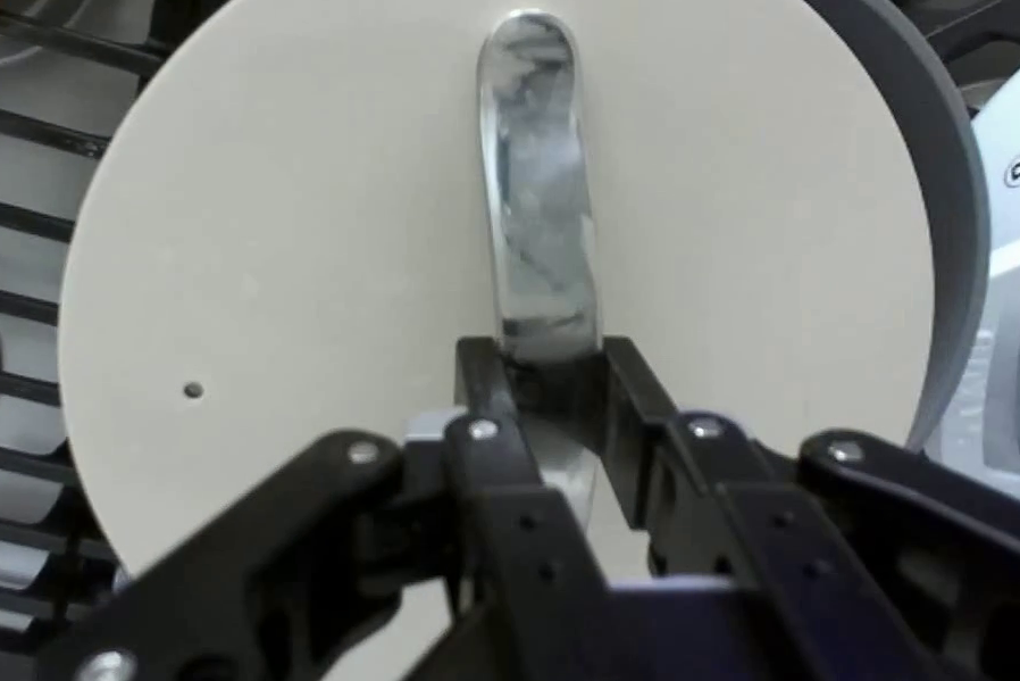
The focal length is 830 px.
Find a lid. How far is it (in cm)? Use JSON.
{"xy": [316, 209], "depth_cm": 17.5}
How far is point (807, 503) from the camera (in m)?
0.10
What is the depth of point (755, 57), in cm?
16.7
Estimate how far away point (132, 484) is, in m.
0.19
